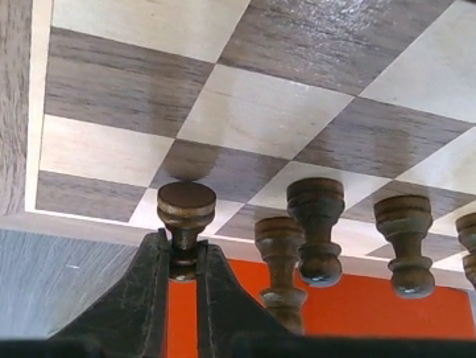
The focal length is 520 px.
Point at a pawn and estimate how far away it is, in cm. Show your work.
Position in the image: (314, 200)
Endpoints: (315, 179), (315, 286)
Span in pixels = 286 − 179 = 107 px
Real span ≈ 2.8 cm
Distance = focal length × real span / span in pixels = 520 × 2.8 / 107 = 13.6 cm
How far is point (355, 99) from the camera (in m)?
0.107
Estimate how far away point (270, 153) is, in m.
0.129
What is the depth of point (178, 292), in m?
0.309
